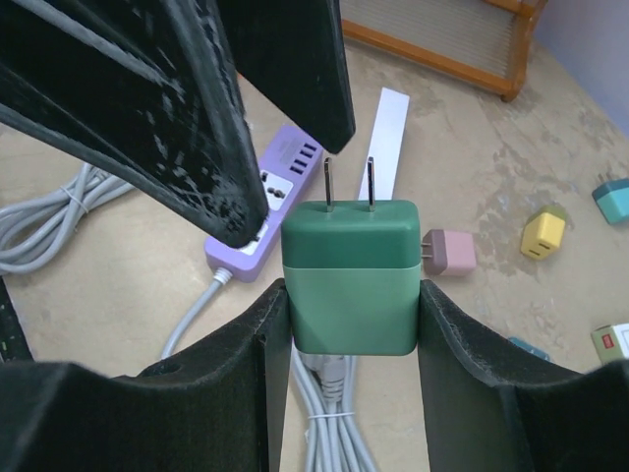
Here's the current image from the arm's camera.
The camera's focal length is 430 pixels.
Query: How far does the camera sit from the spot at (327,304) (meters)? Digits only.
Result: 0.130
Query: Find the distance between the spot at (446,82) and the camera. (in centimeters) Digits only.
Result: 53.3
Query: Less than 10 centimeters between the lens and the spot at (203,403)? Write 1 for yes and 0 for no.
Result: 1
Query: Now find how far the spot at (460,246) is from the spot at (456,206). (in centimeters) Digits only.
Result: 6.8
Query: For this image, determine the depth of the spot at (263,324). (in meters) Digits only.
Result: 0.102
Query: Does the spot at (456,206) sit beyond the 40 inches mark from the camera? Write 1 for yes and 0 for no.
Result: 0
